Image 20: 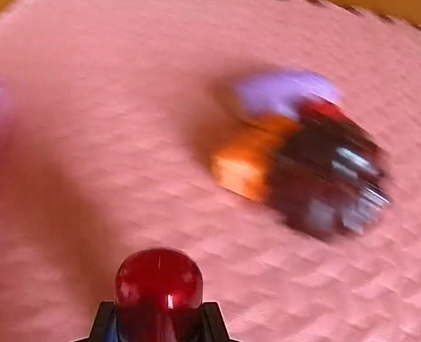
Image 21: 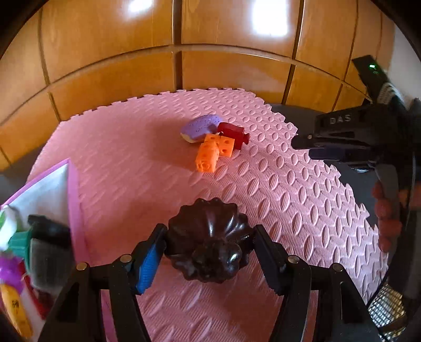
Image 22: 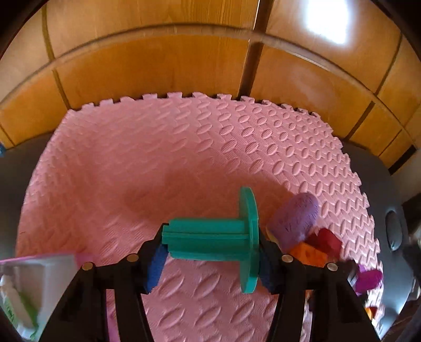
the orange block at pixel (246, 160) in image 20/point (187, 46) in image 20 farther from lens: Point (187, 46) in image 20.
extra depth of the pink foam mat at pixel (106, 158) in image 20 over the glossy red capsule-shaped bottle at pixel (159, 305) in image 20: 0.12 m.
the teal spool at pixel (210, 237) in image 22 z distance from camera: 0.10 m.
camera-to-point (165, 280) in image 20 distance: 0.11 m.
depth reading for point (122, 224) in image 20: 0.19 m.
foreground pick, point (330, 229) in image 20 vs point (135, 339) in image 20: Point (135, 339) in image 20.
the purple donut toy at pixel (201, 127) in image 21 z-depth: 0.22 m.
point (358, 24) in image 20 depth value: 0.37 m.
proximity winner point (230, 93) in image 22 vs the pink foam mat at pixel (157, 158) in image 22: The pink foam mat at pixel (157, 158) in image 22.
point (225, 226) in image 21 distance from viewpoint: 0.10 m.
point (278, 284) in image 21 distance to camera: 0.06 m.
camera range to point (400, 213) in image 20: 0.20 m.
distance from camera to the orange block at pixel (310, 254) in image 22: 0.12 m.
